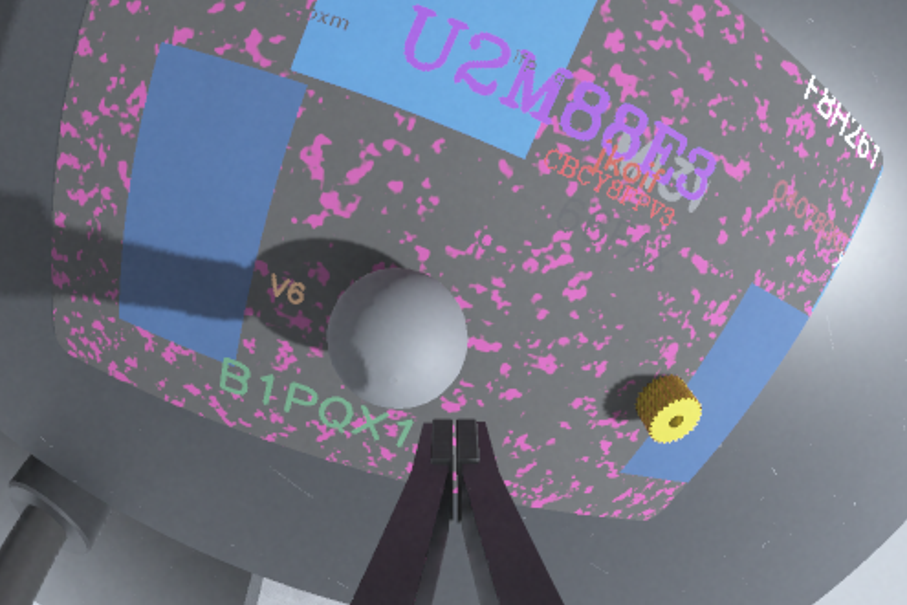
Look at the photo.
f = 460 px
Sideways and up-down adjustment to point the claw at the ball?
0.7 inches left / 0.8 inches up

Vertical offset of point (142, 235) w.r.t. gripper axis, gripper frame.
1.8 inches up

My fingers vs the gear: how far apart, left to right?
4.0 inches right

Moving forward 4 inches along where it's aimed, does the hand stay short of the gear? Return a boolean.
false

